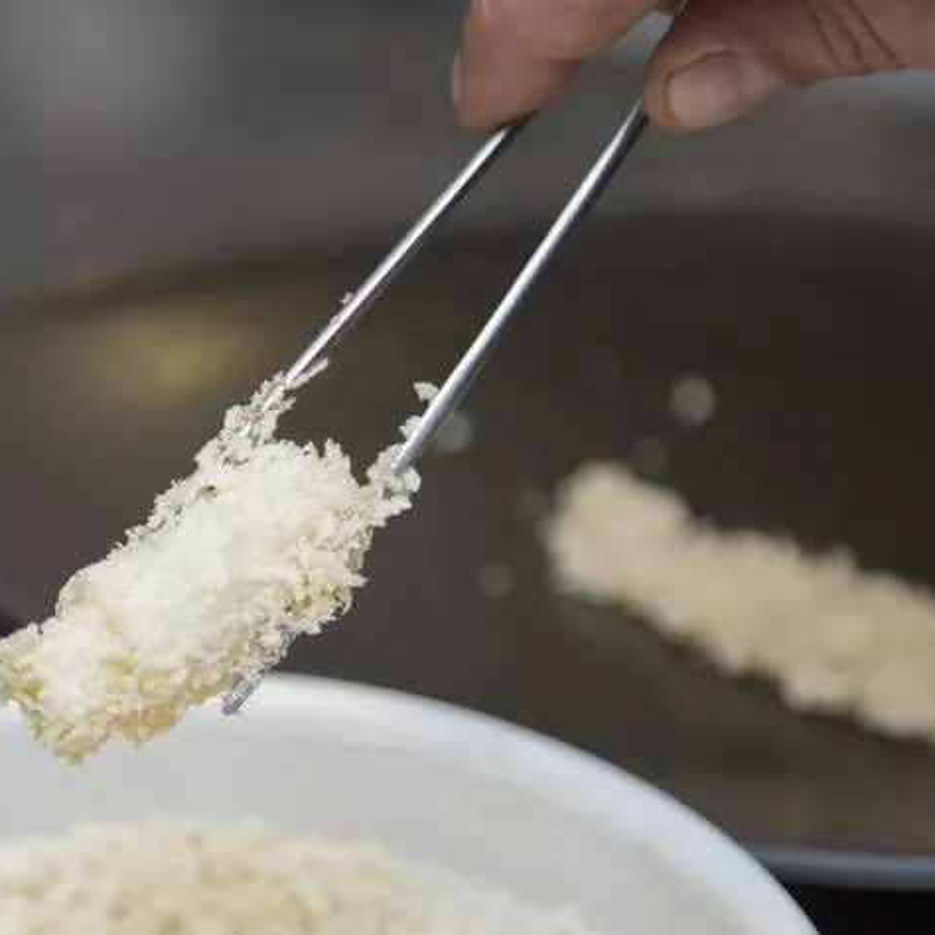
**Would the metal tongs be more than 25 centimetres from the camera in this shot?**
Yes.

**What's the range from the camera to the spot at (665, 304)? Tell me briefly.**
Maybe 60.9 centimetres.

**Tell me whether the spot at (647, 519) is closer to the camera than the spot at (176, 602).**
No.

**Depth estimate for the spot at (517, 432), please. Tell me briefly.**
About 58.7 centimetres.

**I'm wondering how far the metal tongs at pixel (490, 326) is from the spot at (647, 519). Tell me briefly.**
~15.1 centimetres

